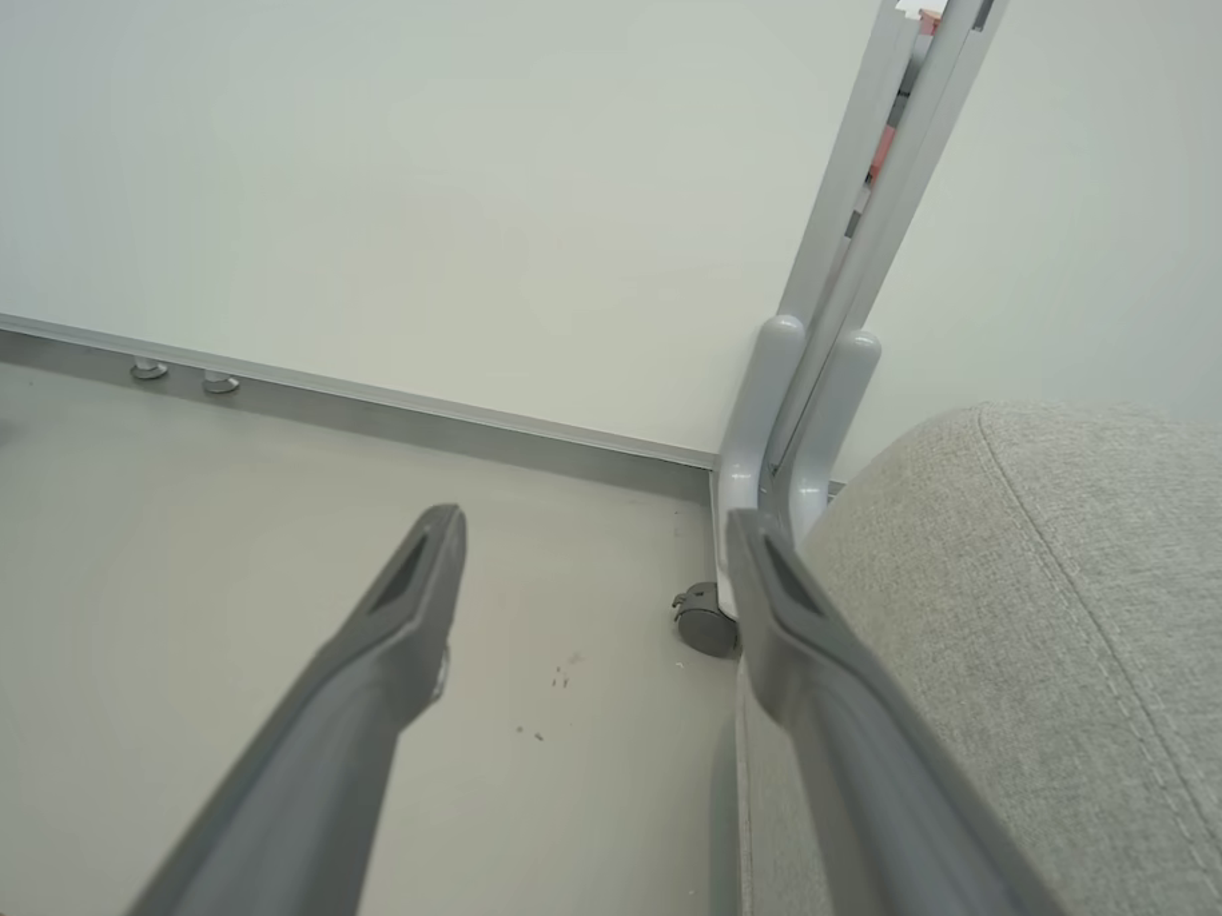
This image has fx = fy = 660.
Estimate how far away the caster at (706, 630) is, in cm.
55.7
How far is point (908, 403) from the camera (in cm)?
59.4
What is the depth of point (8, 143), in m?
0.570
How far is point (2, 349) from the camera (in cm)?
76.3
